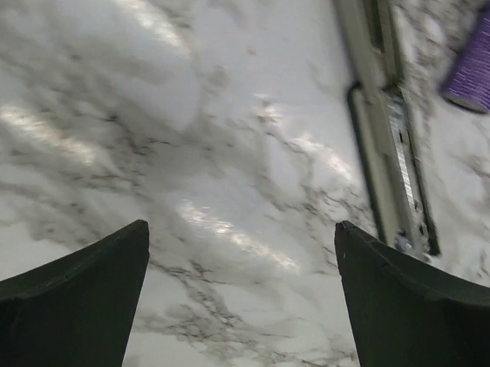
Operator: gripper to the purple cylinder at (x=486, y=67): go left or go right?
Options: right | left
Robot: right
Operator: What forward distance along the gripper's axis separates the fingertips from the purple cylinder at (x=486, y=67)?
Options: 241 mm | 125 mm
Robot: 125 mm
